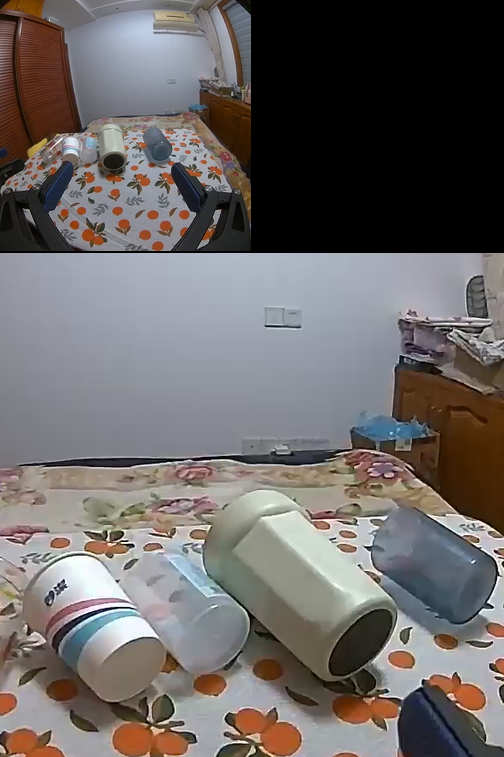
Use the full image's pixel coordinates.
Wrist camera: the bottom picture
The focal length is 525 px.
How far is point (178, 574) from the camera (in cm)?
35.5
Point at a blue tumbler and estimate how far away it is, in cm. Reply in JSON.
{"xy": [437, 573], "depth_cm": 38.2}
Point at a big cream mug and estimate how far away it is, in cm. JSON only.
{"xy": [300, 586], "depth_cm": 33.0}
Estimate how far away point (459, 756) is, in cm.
7.8
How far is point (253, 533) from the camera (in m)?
0.371
